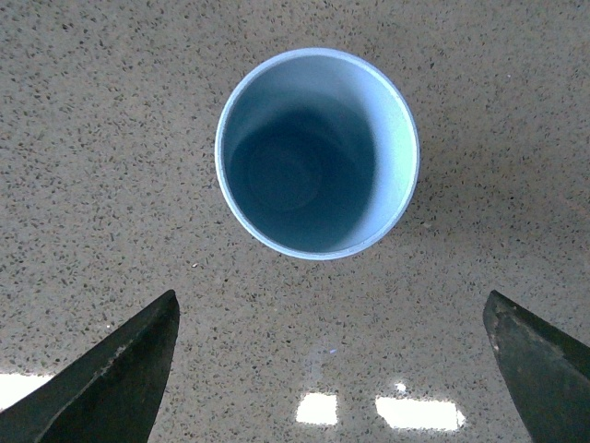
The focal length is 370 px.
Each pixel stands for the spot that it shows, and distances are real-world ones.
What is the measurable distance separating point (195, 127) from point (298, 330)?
0.15 meters

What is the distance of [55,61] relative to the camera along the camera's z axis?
0.709 feet

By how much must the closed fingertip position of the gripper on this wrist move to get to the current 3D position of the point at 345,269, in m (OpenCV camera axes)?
(0.025, 0.008, 0.151)

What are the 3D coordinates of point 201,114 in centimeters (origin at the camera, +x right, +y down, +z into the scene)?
(-5.9, -7.1, 23.2)

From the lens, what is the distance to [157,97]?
0.744 ft

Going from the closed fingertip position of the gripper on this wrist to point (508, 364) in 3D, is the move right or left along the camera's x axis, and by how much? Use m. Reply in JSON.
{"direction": "right", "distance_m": 0.044}

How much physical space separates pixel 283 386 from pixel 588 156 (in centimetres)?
29.1

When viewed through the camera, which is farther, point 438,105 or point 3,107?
point 438,105

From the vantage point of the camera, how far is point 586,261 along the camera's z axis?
11.37 inches

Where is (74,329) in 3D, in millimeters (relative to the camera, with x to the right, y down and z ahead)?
(-136, 63, 224)

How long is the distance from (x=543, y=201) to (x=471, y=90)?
102 mm

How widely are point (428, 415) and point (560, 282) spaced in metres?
0.15

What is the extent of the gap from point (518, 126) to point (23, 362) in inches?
14.57

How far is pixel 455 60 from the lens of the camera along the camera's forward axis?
26.2 cm

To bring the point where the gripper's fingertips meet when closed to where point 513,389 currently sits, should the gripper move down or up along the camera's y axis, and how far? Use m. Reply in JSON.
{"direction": "down", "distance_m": 0.018}

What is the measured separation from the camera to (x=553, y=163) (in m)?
0.28

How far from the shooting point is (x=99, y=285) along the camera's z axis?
8.89 inches

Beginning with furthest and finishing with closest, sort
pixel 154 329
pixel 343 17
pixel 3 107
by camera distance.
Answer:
pixel 343 17 → pixel 3 107 → pixel 154 329

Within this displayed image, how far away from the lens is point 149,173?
0.747 ft

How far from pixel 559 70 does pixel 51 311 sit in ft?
1.29

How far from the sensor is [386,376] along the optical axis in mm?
260

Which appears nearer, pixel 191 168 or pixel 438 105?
pixel 191 168

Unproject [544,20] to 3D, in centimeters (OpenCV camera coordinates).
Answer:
(18.7, -15.5, 27.4)

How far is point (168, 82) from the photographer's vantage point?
0.23 meters

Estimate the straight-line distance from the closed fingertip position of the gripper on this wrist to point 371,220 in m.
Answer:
0.07

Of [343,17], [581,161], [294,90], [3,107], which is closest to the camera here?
[294,90]
